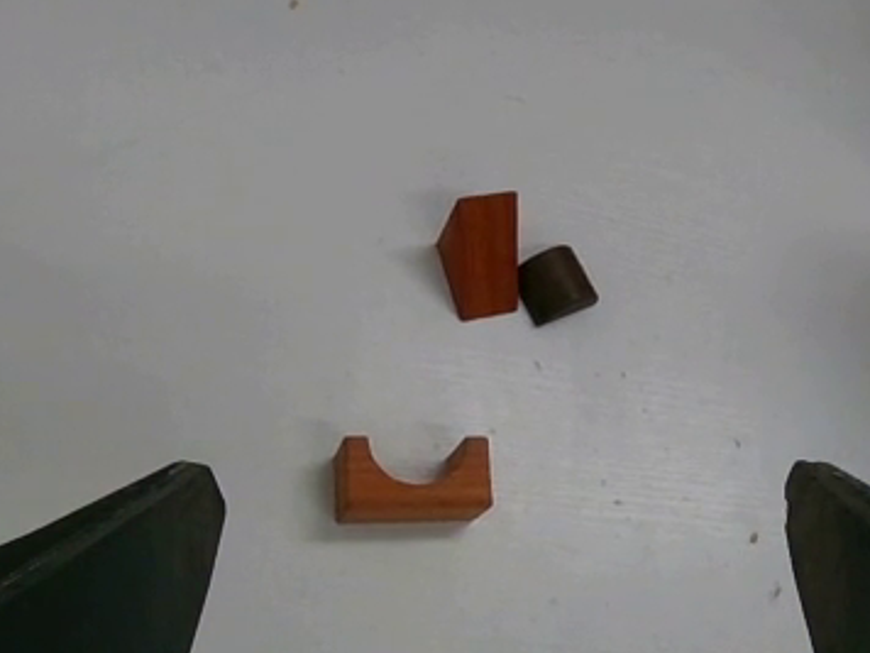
Prompt: Grasp planning: width of the small dark brown wooden block at (558, 289)?
a) 3.2 centimeters b) 1.6 centimeters
Response: a

Prompt: What's the distance to the small dark brown wooden block at (558, 289) from the camera position?
a) 85.2 centimeters b) 44.1 centimeters c) 22.8 centimeters
Response: b

